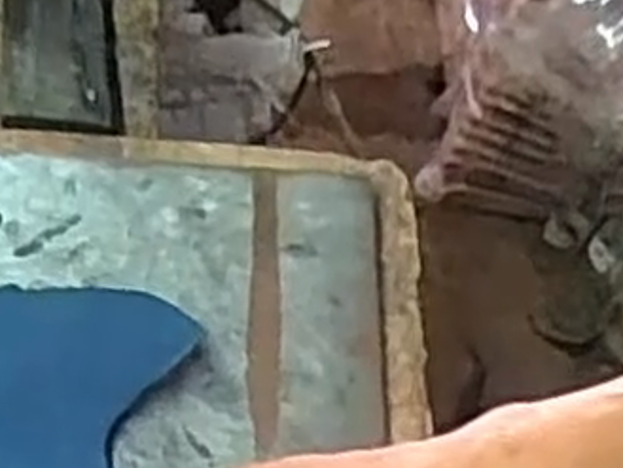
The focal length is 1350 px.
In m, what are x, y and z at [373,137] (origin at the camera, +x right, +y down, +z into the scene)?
(0.088, -0.137, 1.978)

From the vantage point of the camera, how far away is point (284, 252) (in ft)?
1.89

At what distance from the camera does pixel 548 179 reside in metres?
1.84

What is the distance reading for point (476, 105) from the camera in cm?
181.3

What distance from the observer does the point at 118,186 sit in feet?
1.91

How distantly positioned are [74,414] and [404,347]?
5.60 inches

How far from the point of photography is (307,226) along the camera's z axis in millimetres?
586

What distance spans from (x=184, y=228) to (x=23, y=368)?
3.86 inches

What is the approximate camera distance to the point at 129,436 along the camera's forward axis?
508 millimetres

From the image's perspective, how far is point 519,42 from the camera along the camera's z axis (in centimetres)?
187.4

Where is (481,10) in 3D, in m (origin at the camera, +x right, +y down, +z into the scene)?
(0.243, -0.321, 2.022)

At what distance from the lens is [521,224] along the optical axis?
73.36 inches

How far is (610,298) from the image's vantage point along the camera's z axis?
183.2 centimetres

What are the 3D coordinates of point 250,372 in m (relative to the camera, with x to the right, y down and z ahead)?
(-0.024, 0.055, 0.533)
